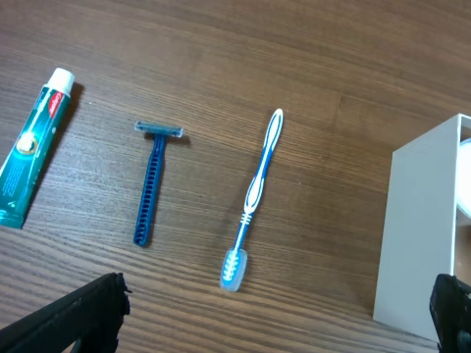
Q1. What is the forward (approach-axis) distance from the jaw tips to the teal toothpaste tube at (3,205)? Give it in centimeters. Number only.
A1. 15.2

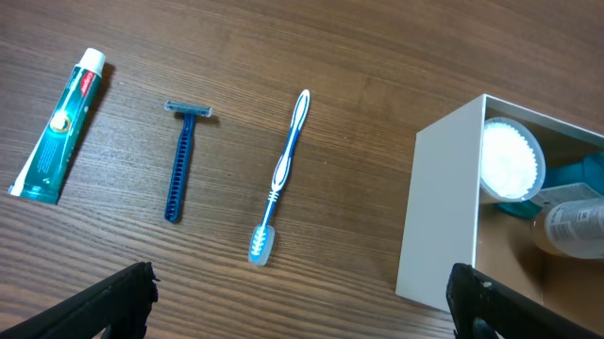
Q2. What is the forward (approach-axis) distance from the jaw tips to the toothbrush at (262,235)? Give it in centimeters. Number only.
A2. 15.1

